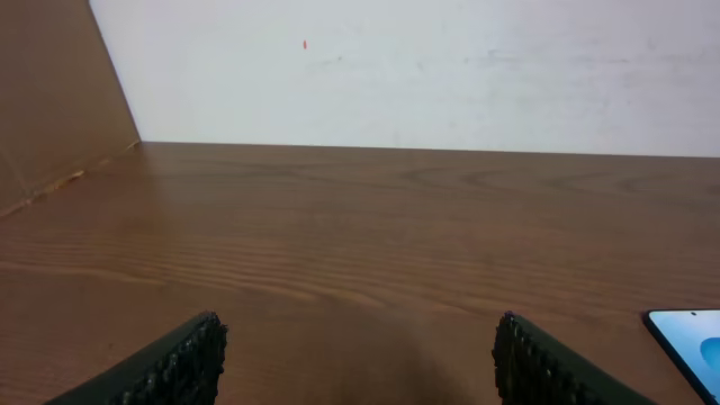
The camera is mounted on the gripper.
How big is the sideways gap from the hand to the phone, and which way (mm)? Answer: Right: 249 mm.
Could you estimate how far the phone is from the camera (mm)? Answer: 280 mm.
